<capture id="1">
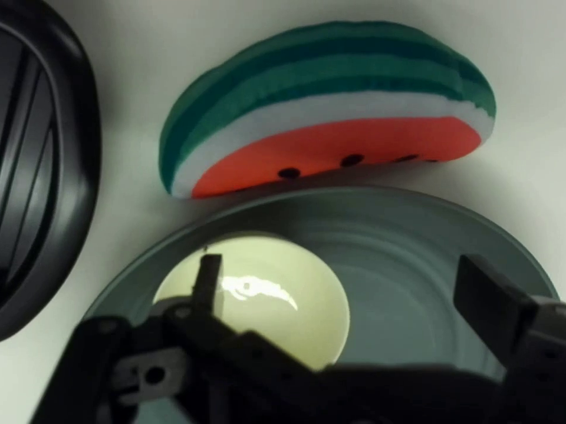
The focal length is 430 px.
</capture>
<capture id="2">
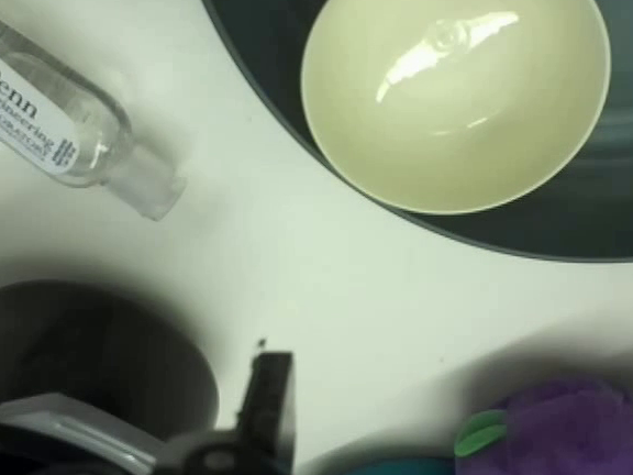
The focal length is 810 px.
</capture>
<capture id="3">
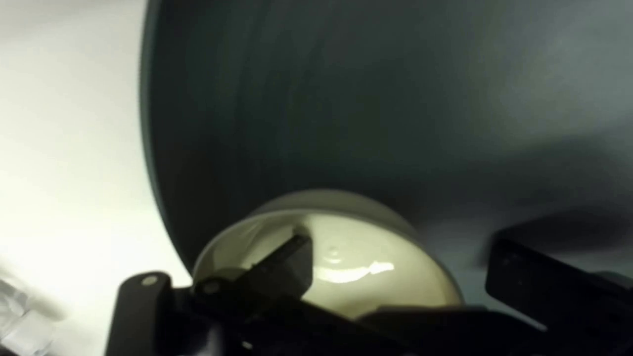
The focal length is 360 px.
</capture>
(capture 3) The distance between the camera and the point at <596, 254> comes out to fifteen centimetres.
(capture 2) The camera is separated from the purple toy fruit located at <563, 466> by thirty-two centimetres.
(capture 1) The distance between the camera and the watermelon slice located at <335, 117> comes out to fourteen centimetres.
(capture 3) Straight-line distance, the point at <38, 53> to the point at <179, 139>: five centimetres.
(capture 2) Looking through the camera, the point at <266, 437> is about twelve centimetres away.
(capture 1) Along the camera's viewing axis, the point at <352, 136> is fifteen centimetres out.
